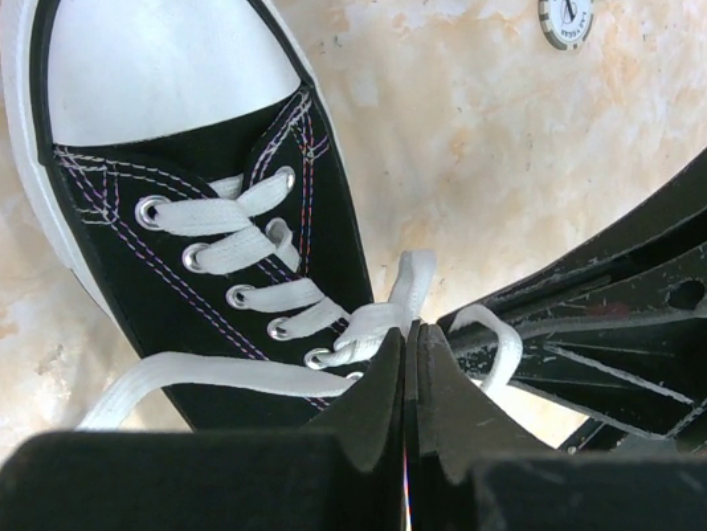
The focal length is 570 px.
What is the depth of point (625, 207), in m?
0.357
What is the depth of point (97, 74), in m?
0.134
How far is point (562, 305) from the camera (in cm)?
16.4
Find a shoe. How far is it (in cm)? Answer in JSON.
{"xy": [178, 151], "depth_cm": 14.7}
